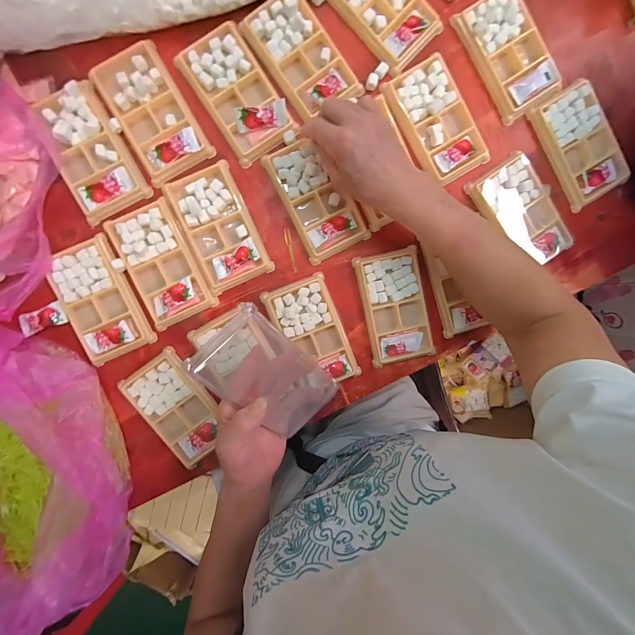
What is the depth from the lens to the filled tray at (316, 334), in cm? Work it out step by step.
Opposite edges: (300, 280), (341, 382)
True size parallel to the image plane ≈ 13.6 cm
Size in pixels = √((341 - 300)² + (382 - 280)²) = 110 px
Focal length ≈ 300 px
Depth = focal length × true size / size in pixels = 300 × 13.6 / 110 = 37.1 cm
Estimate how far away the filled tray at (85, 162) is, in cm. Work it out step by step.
Opposite edges: (55, 91), (123, 210)
True size parallel to the image plane ≈ 15.4 cm
Size in pixels = √((123 - 55)² + (210 - 91)²) = 137 px
Depth = focal length × true size / size in pixels = 300 × 15.4 / 137 = 33.7 cm
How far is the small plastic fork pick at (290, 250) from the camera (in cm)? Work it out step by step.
Opposite edges: (285, 227), (295, 273)
True size parallel to the image plane ≈ 5.7 cm
Size in pixels = √((295 - 285)² + (273 - 227)²) = 47 px
Depth = focal length × true size / size in pixels = 300 × 5.7 / 47 = 36.4 cm
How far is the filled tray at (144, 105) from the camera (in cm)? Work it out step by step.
Opposite edges: (117, 53), (185, 170)
True size parallel to the image plane ≈ 15.3 cm
Size in pixels = √((185 - 117)² + (170 - 53)²) = 135 px
Depth = focal length × true size / size in pixels = 300 × 15.3 / 135 = 34.0 cm
